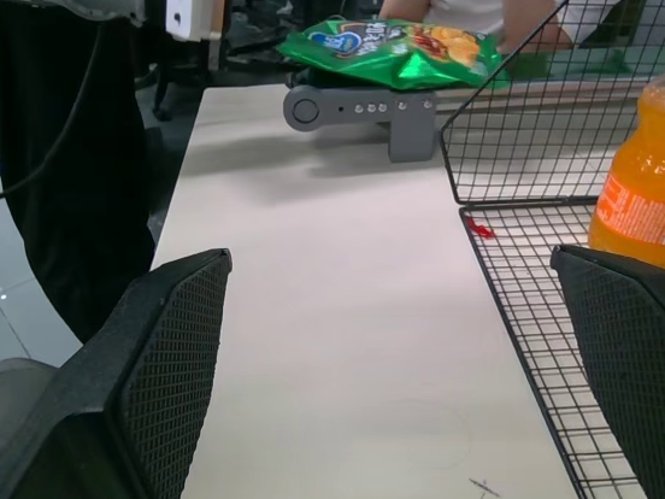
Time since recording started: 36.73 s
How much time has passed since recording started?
36.73 seconds
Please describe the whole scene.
A white tabletop is seen between two black textured gripper fingers. A shiny green snack packet rests on a grey device at the far end, and a black wire basket on the right has an orange bottle by it. A person is partly visible behind the table.
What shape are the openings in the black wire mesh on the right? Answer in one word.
Rectangular
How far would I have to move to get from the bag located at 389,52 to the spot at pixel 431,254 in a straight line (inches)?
About 7.9 inches.
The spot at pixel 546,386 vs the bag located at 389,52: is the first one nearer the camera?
Yes.
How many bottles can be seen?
There is one bottle in view.
